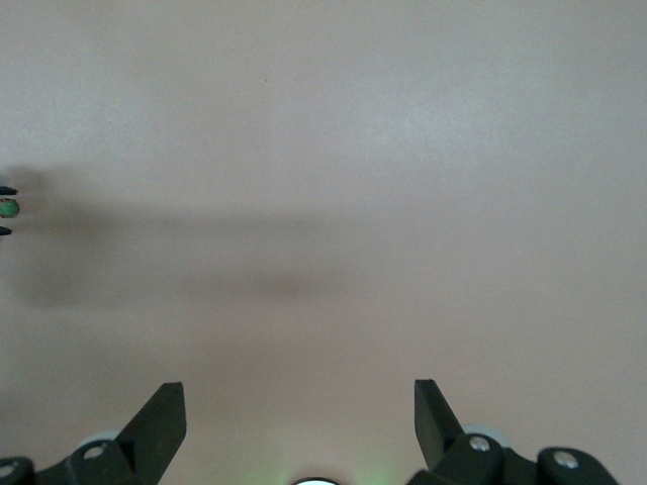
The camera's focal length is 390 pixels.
### Checking: how far is pixel (322,417) from pixel (235,334)? (in cm)
21 centimetres

### Quick one: depth of pixel (518,421)? (in cm)
65 centimetres

### Please determine how far apart pixel (184,94) and pixel (338,37) are. (in cm)
24 centimetres

### In three-dimensional space, how far apart are pixel (86,416) and pixel (518,421)? (in cm)
76 centimetres

### Need depth of pixel (322,417) from the camera. (in cm)
68 centimetres

### What depth would a depth sensor at the camera report for pixel (452,86)? (in cm)
55 centimetres

### Quick one: depth of pixel (338,37)? (in cm)
55 centimetres

### Tell me the distance between the camera and pixel (235,334). (in cm)
65 centimetres

